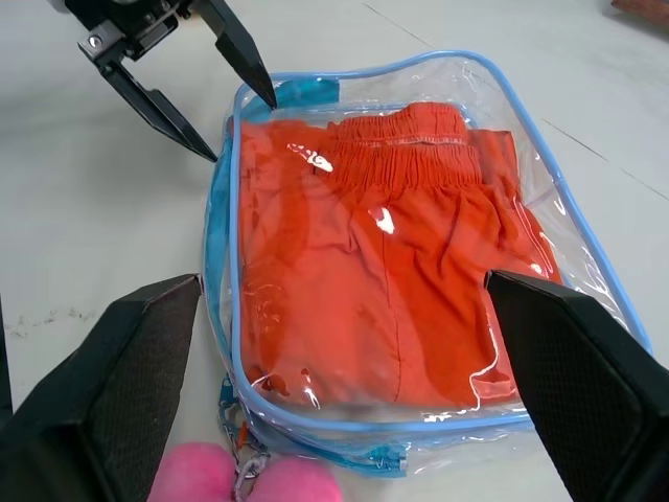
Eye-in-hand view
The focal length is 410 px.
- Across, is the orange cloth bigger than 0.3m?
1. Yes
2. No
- 2
